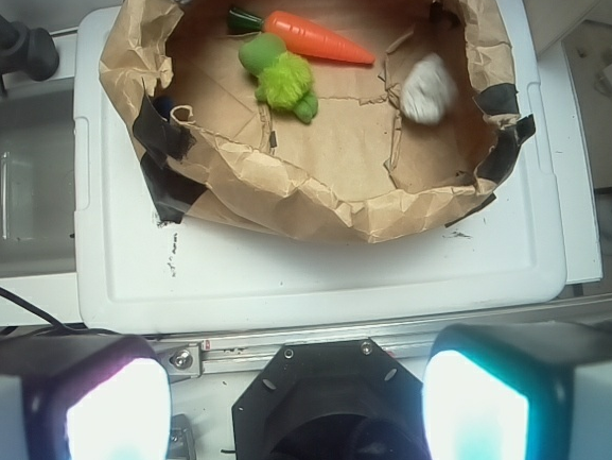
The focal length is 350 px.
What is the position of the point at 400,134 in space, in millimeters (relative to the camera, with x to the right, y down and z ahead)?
(81, -82, 303)

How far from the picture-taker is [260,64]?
0.273 metres

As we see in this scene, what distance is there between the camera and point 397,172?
0.301m

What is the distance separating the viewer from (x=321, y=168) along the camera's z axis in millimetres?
300

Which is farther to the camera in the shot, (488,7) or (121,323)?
(121,323)

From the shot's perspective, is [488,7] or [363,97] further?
[363,97]

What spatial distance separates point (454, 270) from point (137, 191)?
0.913ft

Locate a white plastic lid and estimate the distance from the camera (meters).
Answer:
(314, 271), 0.293 meters

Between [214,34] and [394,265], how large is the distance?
0.257 metres

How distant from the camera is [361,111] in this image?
12.09 inches

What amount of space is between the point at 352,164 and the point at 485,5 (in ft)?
0.469

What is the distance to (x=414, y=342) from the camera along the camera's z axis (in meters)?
0.295

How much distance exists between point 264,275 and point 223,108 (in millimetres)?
148

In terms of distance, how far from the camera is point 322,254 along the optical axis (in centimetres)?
29.4

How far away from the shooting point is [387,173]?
0.302 meters

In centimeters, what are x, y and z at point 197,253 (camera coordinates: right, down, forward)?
(-9.0, 2.0, 28.9)

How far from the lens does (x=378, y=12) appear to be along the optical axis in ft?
0.999
